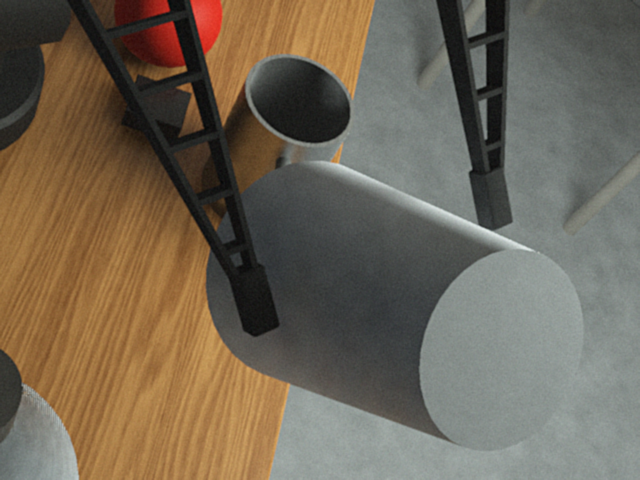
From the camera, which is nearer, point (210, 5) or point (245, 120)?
point (245, 120)

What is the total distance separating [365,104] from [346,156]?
0.438ft

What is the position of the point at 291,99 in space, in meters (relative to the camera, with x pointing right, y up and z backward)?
(-0.020, 0.097, -0.726)

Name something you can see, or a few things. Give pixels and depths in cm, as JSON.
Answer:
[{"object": "cup", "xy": [402, 308], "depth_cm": 28.7}]

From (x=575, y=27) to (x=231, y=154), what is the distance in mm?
1697

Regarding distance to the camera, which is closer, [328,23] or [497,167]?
[497,167]

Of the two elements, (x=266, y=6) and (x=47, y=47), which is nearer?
(x=47, y=47)

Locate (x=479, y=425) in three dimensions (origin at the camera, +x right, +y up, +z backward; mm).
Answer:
(44, -52, -293)

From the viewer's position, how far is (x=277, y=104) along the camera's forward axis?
0.732 meters

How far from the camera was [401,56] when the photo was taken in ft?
6.517

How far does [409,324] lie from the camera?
0.283 m

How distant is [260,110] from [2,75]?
0.174 m

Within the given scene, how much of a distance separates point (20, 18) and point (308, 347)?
1.220 ft

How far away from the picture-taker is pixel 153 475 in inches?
24.44

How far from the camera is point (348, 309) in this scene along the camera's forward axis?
304 millimetres

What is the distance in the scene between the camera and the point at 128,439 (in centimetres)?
62.7

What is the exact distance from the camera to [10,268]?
2.153ft

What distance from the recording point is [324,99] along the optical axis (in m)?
0.712
